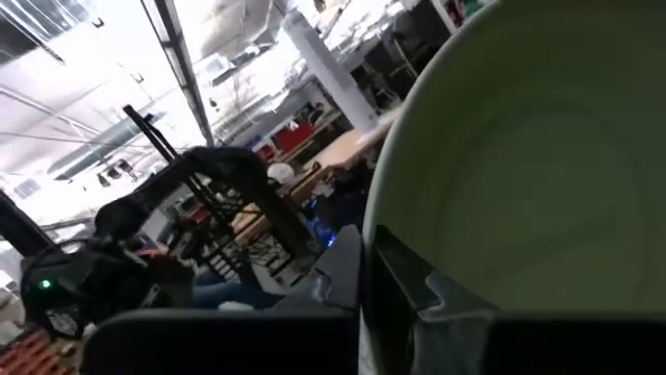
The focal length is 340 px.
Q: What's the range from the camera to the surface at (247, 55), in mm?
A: About 4804 mm
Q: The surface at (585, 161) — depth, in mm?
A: About 139 mm
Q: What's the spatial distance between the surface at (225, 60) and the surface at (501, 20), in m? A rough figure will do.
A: About 5.19 m
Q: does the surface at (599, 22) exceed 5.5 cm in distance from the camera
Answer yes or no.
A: Yes
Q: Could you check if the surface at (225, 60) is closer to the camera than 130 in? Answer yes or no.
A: No
